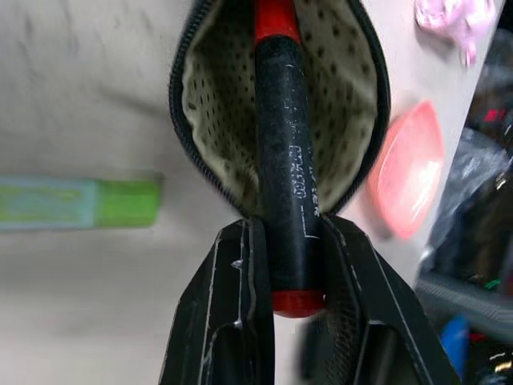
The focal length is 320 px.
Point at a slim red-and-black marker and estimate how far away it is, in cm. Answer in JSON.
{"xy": [285, 164], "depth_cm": 9.8}
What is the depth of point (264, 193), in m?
0.100
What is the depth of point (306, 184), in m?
0.097
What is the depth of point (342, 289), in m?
0.068
